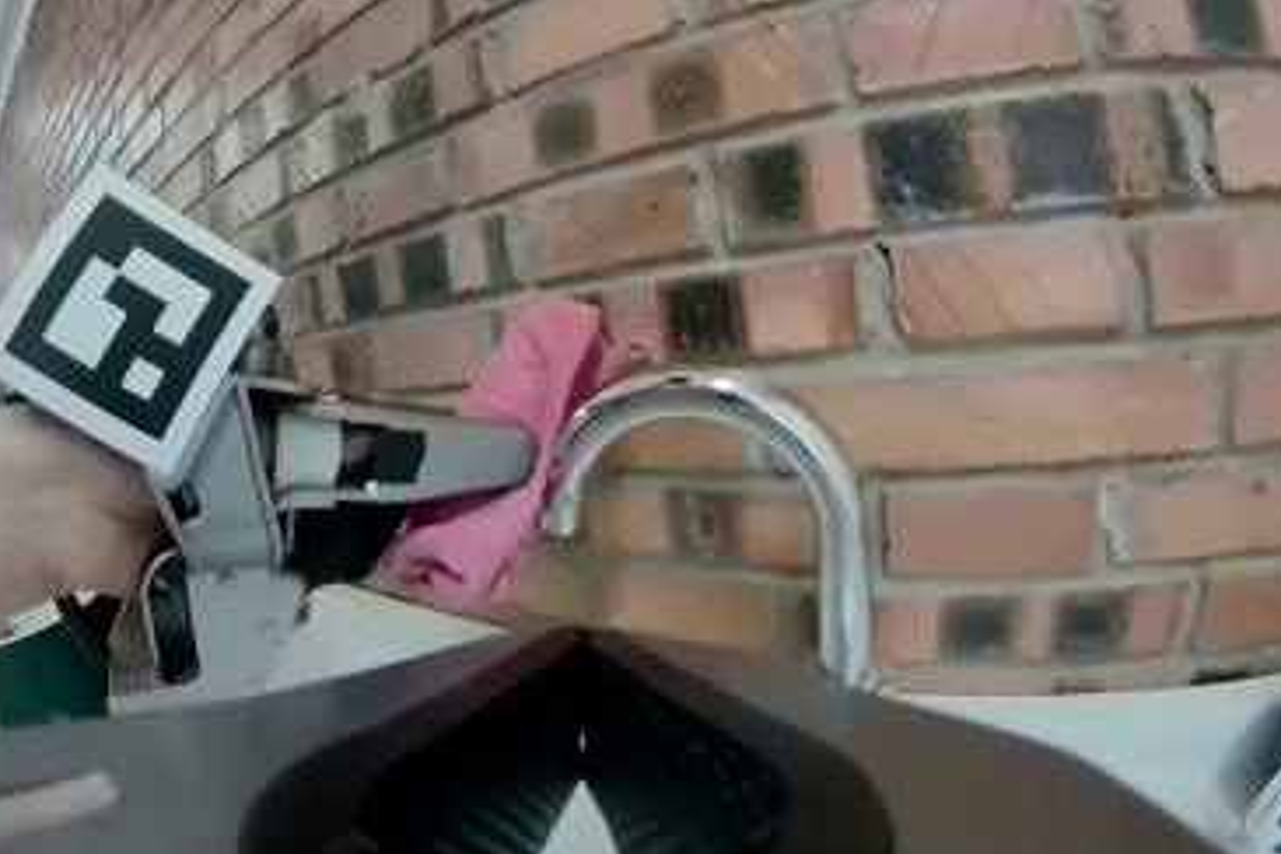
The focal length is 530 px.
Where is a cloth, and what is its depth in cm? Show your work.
Pixel: (526, 393)
Edge pixels: (432, 596), (589, 303)
Size in the image = √((589 − 432)² + (596 − 303)²) = 332 px
True size ≈ 14.0 cm
Depth = focal length × true size ÷ size in the image = 530 × 14.0 ÷ 332 = 22.3 cm
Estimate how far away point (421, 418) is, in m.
0.181
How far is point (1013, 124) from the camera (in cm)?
18.8
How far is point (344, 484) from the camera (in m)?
0.169
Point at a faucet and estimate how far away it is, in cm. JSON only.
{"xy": [754, 418], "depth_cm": 19.3}
